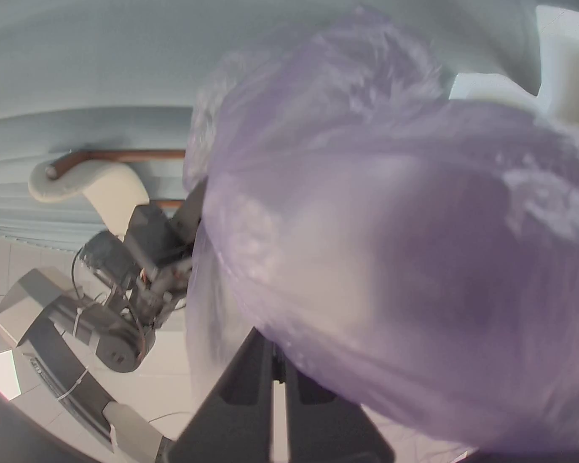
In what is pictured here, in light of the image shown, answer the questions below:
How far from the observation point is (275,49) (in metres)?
0.202

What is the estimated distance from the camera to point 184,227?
0.550ft

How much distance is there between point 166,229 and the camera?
0.555 feet

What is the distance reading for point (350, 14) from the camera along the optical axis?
0.184 meters

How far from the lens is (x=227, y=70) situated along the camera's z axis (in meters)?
0.205

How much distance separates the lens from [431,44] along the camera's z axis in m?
0.217

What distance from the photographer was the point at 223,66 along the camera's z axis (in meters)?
0.202
